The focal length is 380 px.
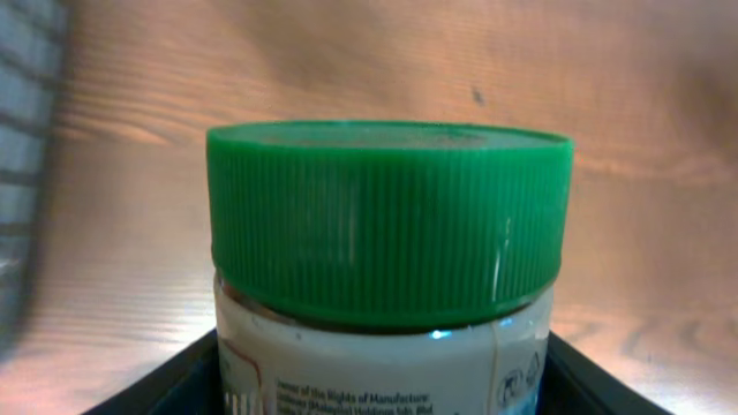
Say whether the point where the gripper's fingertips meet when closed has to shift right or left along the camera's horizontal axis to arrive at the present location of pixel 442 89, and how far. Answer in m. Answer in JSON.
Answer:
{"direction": "right", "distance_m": 0.075}

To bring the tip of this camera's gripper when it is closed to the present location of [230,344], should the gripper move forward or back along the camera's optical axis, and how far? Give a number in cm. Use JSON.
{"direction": "back", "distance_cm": 2.6}

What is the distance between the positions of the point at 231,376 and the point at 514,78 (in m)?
0.430

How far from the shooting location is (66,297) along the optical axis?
0.311 meters

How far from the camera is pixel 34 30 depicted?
0.278 m

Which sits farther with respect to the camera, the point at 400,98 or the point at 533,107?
the point at 533,107

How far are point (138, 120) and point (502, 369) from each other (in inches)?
14.27

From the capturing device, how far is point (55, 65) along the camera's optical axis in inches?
12.16

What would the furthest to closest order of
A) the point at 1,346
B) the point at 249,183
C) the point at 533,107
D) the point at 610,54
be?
the point at 610,54 → the point at 533,107 → the point at 1,346 → the point at 249,183

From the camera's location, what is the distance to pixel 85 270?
31.5 centimetres

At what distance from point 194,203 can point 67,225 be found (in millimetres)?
101

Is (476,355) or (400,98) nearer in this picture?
(476,355)

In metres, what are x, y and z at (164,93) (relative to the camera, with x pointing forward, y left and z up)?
(0.332, 0.185, 0.102)

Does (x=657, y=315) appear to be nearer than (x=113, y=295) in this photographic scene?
No

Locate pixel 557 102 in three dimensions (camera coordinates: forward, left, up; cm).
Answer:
(42.9, -21.4, 12.2)

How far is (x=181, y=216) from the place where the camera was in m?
0.333

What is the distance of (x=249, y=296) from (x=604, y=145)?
492 mm

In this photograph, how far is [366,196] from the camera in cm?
5.6

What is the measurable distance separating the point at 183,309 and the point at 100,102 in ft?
0.637

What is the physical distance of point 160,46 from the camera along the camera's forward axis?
33.2 centimetres

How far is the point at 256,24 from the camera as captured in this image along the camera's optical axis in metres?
0.352

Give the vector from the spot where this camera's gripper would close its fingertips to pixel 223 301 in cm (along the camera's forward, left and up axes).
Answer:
(-2.5, 2.7, 1.6)

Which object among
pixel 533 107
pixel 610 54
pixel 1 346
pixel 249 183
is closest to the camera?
pixel 249 183

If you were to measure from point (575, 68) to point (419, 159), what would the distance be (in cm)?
47.3

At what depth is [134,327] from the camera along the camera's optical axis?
1.059ft

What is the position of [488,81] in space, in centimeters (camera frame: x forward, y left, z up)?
(40.8, -12.7, 13.9)

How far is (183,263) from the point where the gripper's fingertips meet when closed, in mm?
291
